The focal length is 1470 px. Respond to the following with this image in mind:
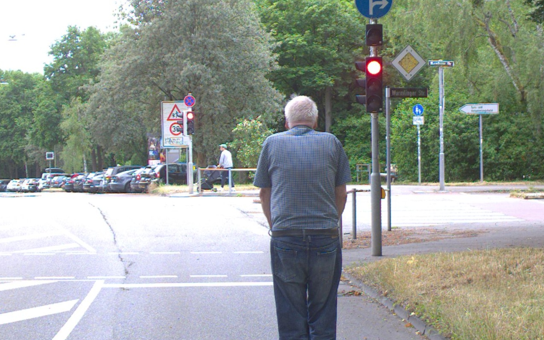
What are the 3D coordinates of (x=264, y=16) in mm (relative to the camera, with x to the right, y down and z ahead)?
(-328, -6853, 66284)

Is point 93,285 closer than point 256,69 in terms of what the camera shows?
Yes

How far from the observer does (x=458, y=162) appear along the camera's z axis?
182 ft

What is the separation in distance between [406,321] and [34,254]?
11509mm

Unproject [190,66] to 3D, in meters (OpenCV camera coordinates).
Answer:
(-3.42, -4.30, 61.81)

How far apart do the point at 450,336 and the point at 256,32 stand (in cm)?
5115

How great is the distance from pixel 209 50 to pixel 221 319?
1866 inches

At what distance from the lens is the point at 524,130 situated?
178 feet

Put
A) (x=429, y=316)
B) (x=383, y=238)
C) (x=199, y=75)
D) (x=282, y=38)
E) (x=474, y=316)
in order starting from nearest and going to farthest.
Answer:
1. (x=474, y=316)
2. (x=429, y=316)
3. (x=383, y=238)
4. (x=199, y=75)
5. (x=282, y=38)

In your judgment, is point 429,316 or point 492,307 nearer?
point 492,307

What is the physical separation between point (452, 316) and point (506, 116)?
43043 millimetres

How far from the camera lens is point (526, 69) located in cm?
5433

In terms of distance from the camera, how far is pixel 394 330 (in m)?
13.8

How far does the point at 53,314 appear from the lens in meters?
15.3

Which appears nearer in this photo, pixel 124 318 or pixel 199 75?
pixel 124 318

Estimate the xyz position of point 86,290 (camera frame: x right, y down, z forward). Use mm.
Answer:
(-2293, 1482, 18254)

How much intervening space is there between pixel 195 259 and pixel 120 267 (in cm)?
201

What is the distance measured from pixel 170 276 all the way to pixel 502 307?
820 cm

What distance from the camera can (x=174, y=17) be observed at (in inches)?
2531

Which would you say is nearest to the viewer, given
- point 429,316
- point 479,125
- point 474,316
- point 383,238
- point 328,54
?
point 474,316

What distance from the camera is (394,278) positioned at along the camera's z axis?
1671cm

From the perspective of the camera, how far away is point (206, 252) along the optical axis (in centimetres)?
2486

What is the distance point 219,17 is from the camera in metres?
61.4
